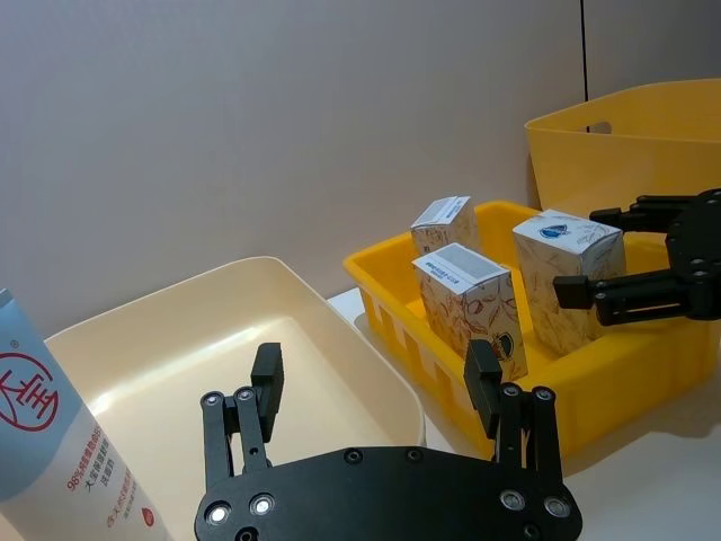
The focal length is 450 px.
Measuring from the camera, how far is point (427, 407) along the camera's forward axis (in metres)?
0.31

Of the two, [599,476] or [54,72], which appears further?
[54,72]

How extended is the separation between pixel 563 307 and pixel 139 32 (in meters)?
0.40

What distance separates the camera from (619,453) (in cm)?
25.0

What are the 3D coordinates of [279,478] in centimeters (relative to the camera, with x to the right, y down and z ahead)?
(-2.2, 5.6, 12.1)

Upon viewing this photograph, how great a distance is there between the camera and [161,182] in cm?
41.6

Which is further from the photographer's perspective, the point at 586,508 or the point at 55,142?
the point at 55,142

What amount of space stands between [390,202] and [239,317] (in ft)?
0.69

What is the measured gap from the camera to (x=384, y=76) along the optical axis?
0.46 m

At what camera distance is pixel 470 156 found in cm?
52.8

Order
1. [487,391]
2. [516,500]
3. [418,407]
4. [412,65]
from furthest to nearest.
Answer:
[412,65], [418,407], [487,391], [516,500]

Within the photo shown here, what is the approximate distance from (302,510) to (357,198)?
1.334 ft

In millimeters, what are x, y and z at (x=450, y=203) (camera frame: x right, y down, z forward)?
(78, -59, 382)

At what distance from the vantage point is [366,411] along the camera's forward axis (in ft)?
1.05

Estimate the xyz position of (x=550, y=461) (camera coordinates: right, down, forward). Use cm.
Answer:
(6.0, 5.9, 13.7)

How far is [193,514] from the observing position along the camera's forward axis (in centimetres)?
28.7

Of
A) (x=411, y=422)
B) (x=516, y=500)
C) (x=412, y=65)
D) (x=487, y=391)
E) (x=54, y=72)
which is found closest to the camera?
(x=516, y=500)

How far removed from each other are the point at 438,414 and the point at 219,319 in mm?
263

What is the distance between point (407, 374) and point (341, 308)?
0.16m

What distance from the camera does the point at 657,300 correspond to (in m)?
0.22

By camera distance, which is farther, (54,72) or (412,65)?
(412,65)

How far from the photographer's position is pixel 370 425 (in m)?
0.31

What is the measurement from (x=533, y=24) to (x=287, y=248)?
38.0 centimetres
